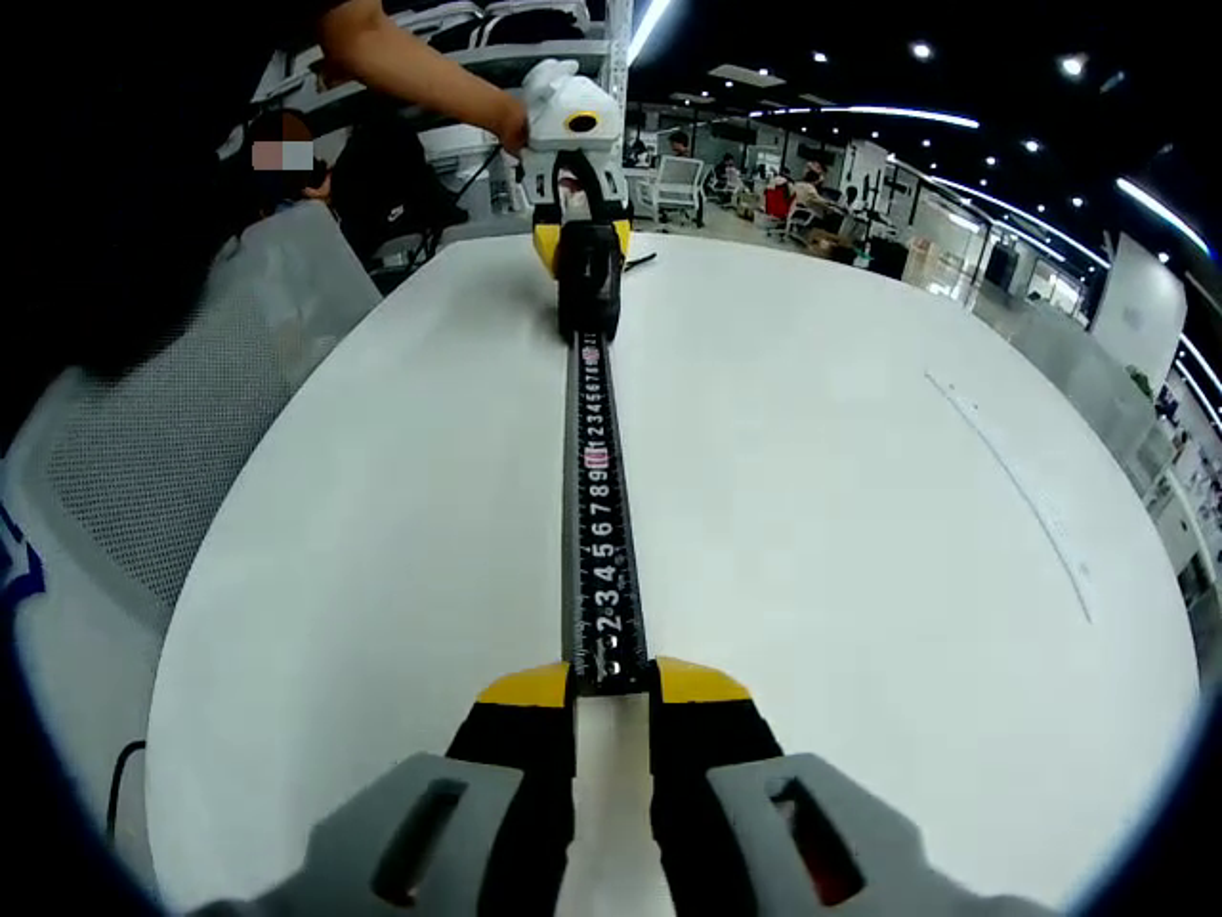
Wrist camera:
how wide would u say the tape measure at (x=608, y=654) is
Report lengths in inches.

Best guess: 1.0 in.

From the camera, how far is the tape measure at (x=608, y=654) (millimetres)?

Estimated at 119 mm.

